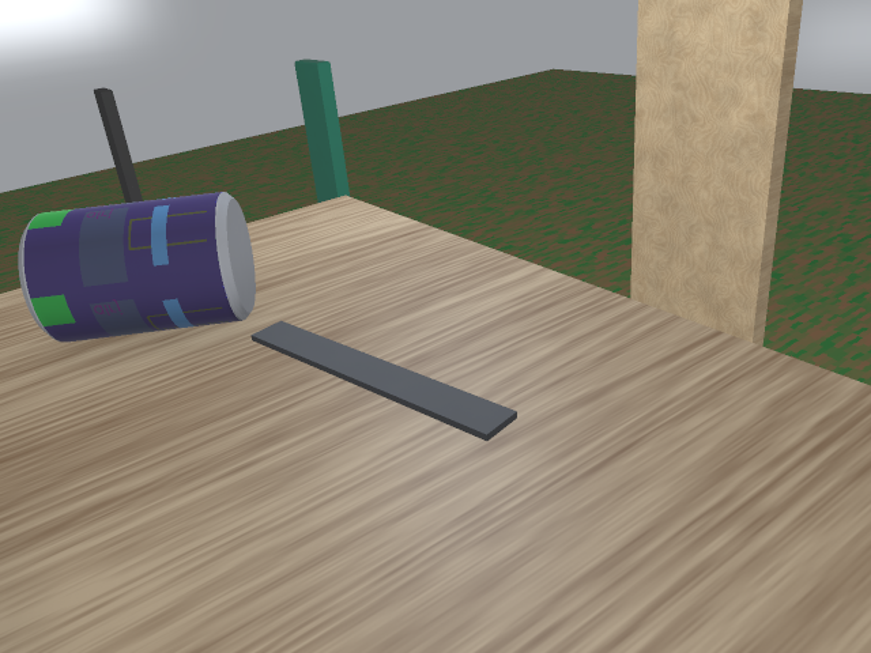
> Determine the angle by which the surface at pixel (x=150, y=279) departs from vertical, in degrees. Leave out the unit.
9
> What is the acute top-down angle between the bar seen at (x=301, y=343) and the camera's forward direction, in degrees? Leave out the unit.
45
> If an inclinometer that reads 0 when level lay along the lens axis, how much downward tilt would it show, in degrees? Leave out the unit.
27
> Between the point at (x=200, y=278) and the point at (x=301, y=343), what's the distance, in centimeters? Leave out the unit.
6
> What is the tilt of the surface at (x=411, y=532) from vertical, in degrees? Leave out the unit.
90
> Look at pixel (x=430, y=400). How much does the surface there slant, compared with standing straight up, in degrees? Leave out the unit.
90
